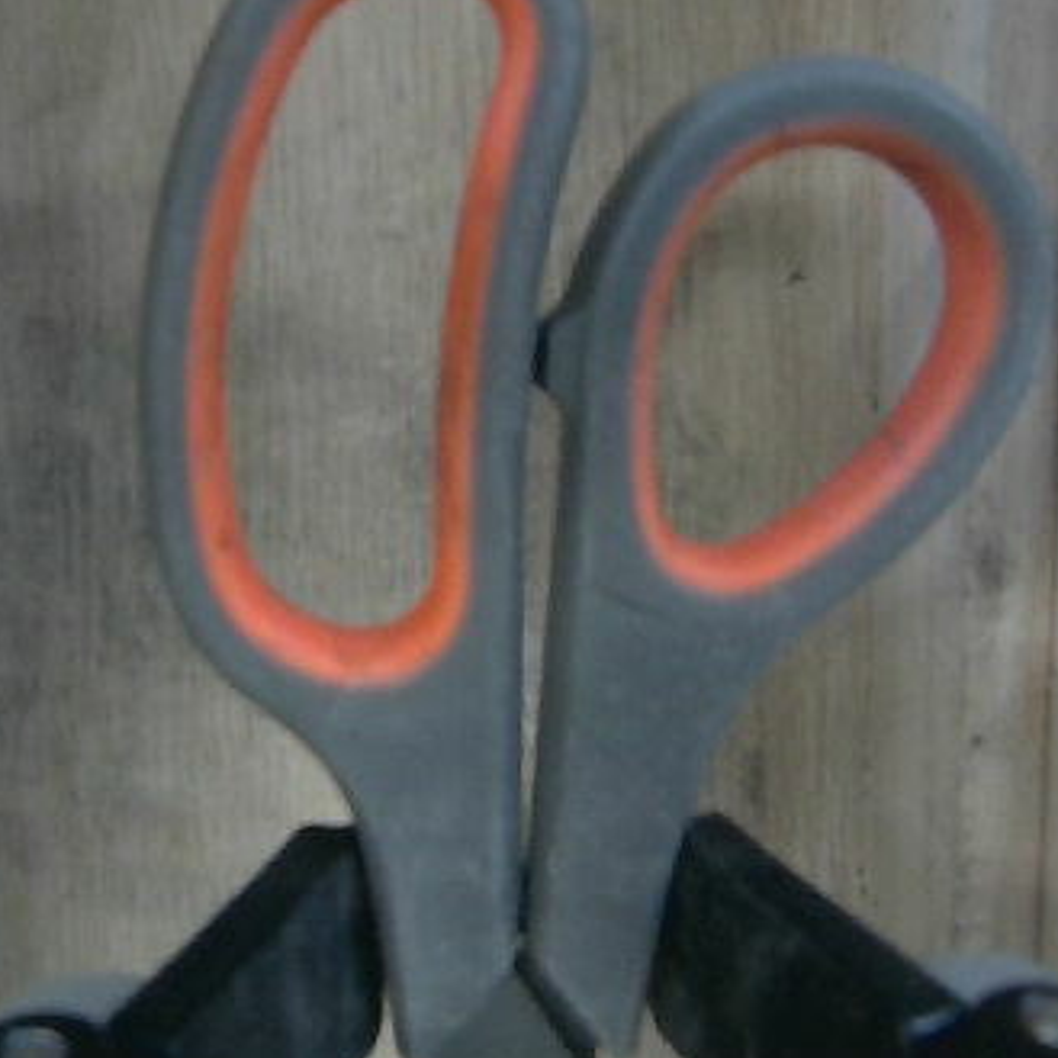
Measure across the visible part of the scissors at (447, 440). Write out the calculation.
Physical size ~ 6.9 cm
Opposite edges: (149, 260), (785, 644)
Size in pixels = sqrt((785 - 149)**2 + (644 - 260)**2) = 743 px
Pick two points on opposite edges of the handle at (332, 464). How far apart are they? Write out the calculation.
Physical size ~ 3.5 cm
Opposite edges: (147, 449), (518, 479)
Size in pixels = sqrt((518 - 147)**2 + (479 - 449)**2) = 372 px
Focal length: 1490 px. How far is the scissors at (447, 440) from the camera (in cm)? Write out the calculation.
Distance = focal length * physical size / size in pixels = 1490 * 6.9 / 743 = 13.8 cm
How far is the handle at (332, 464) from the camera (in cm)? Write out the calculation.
Distance = focal length * physical size / size in pixels = 1490 * 3.5 / 372 = 14.0 cm
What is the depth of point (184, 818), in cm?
21.4
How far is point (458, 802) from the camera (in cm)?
13.6
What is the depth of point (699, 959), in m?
0.131
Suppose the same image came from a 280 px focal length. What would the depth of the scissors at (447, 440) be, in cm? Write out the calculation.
Distance = focal length * physical size / size in pixels = 280 * 6.9 / 743 = 2.6 cm
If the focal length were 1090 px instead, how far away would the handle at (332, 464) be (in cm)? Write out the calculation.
Distance = focal length * physical size / size in pixels = 1090 * 3.5 / 372 = 10.3 cm
